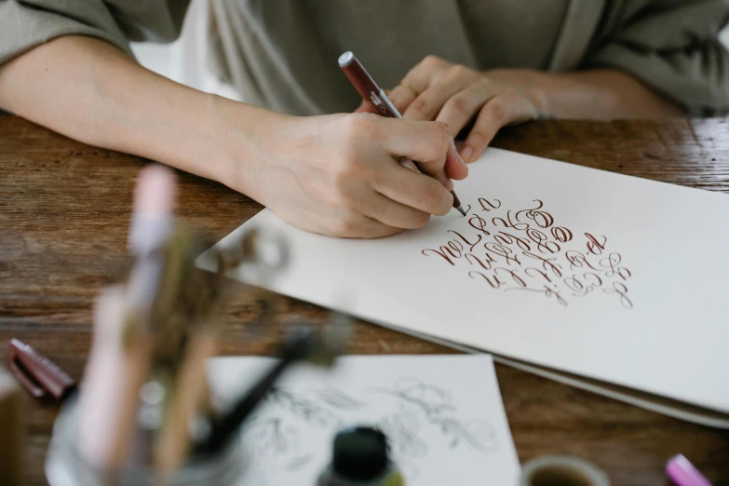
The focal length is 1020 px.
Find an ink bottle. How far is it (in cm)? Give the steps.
Pixel: (360, 461)
Opposite edges: (331, 460), (394, 464)
Apparent size = √((394 - 331)² + (464 - 460)²) = 63 px
True size ≈ 2.5 cm
Depth = focal length · true size / apparent size = 1020 · 2.5 / 63 = 40.5 cm
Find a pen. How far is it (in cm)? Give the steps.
Pixel: (374, 96)
Opposite edges: (343, 55), (464, 215)
Apparent size = √((464 - 343)² + (215 - 55)²) = 201 px
True size ≈ 12.6 cm
Depth = focal length · true size / apparent size = 1020 · 12.6 / 201 = 63.9 cm
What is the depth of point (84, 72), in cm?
71.4
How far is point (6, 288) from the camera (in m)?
0.57
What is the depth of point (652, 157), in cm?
74.0
